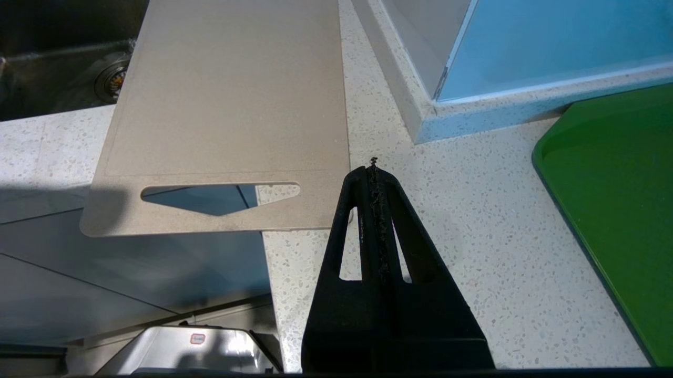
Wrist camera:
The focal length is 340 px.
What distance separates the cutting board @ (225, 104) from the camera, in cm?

37

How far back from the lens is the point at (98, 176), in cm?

33

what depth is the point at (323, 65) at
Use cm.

40

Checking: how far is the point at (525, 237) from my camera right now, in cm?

32

